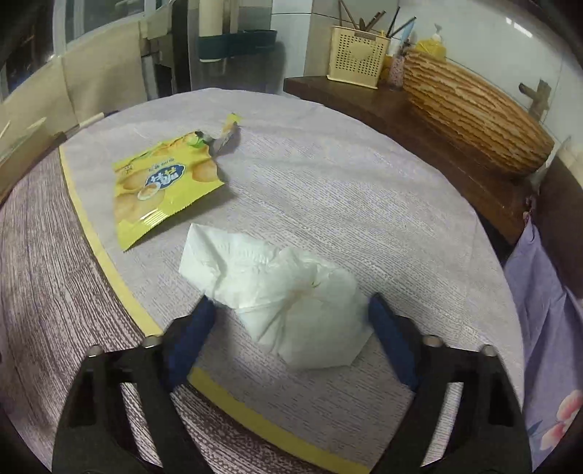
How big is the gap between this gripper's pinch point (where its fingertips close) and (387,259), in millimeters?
71

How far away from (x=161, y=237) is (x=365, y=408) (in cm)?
17.0

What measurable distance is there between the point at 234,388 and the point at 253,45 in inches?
24.00

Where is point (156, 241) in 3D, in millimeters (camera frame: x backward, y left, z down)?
(-139, 97, 4)

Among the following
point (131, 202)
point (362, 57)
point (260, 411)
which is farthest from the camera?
point (362, 57)

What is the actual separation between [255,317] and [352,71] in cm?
58.7

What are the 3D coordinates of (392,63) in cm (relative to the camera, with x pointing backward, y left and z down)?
(-46.1, -29.5, -50.1)

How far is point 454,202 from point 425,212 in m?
0.056

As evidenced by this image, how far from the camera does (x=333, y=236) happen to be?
15.5 cm

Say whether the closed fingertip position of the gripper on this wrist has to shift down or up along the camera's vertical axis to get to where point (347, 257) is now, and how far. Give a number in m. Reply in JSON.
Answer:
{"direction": "up", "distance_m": 0.022}

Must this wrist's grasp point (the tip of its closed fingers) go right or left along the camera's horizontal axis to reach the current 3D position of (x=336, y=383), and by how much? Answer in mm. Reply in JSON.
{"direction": "right", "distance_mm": 23}

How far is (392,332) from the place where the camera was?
0.280 ft

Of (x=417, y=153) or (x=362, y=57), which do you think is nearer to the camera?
(x=417, y=153)

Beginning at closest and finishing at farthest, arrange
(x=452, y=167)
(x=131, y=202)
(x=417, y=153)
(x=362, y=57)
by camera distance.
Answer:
(x=131, y=202)
(x=452, y=167)
(x=417, y=153)
(x=362, y=57)

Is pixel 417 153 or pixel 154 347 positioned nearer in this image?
pixel 154 347

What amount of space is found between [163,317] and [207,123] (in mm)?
228

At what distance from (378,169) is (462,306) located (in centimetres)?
15.1

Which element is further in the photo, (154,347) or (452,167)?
(452,167)

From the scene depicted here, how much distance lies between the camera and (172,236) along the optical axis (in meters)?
0.143

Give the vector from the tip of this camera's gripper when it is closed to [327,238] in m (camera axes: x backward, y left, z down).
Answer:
(-0.024, -0.023, -0.035)

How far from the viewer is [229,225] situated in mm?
152

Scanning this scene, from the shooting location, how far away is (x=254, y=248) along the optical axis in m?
0.114

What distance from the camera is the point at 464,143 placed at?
0.881ft

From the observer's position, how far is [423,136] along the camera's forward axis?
0.987ft

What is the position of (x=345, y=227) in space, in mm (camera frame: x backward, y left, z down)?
(-161, -39, -6)

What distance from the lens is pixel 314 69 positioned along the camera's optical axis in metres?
0.468

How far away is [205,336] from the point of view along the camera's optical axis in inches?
3.86
